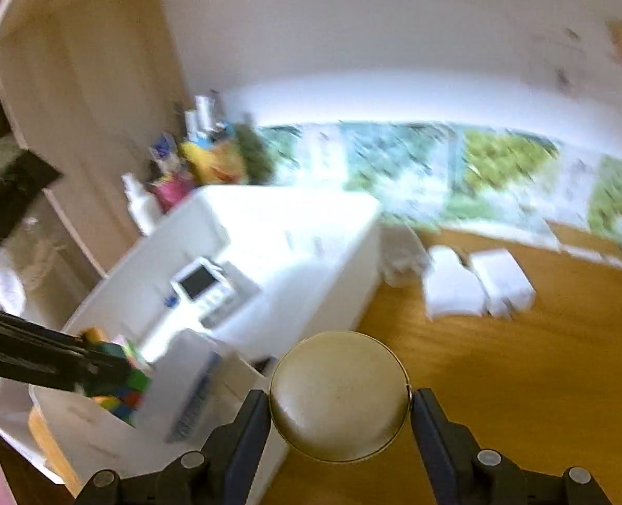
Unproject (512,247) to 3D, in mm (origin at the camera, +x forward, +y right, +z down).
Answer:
(313, 224, -14)

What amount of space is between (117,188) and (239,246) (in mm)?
219

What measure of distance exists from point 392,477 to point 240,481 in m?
0.157

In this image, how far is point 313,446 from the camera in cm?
9.2

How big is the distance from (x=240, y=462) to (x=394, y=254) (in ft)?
0.862

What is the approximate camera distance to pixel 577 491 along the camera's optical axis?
3.9 cm

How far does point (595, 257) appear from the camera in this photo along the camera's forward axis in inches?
10.79

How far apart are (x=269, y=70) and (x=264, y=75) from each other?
0.043ft

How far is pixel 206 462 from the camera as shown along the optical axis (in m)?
0.066

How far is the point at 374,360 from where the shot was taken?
4.19 inches

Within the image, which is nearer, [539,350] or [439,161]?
[539,350]

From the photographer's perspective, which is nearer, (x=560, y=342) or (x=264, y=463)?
(x=264, y=463)

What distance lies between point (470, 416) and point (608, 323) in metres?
0.186

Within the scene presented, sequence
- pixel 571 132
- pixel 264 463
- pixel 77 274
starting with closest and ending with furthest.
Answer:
pixel 264 463, pixel 571 132, pixel 77 274

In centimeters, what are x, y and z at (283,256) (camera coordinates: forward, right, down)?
(37.6, -3.2, 0.4)

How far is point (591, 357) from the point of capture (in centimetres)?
19.2

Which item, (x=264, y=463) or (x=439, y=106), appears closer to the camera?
(x=264, y=463)

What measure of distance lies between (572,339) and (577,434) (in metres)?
0.092

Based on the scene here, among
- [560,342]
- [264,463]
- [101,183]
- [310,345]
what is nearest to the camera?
[310,345]

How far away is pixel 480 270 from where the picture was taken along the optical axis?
10.48 inches

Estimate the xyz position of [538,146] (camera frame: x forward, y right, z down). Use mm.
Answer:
(317, 276, -150)

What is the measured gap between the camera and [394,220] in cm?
38.6

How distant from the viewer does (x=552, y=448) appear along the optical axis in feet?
0.494
